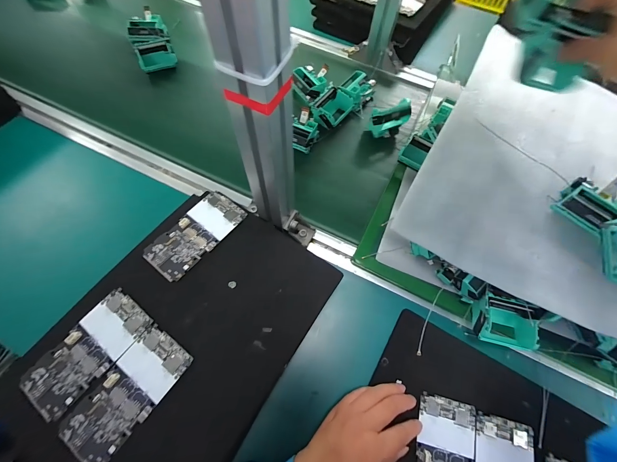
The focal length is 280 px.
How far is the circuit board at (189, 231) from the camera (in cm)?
38.2
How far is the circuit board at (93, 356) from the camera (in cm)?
31.6
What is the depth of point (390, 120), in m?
0.502
